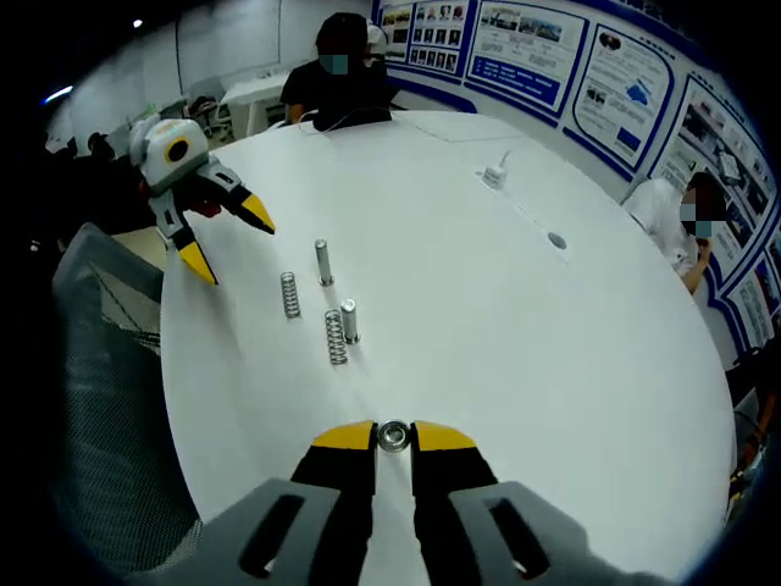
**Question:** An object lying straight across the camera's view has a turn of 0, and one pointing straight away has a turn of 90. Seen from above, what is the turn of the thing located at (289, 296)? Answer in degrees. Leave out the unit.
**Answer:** 71

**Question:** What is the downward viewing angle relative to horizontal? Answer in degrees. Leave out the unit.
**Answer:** 54

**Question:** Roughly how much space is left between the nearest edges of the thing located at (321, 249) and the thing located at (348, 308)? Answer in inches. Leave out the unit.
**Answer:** 2.5

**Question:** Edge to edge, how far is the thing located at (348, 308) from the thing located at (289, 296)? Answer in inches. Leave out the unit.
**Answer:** 2.2

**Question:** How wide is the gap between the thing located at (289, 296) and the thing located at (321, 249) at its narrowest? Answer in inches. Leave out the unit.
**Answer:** 1.1

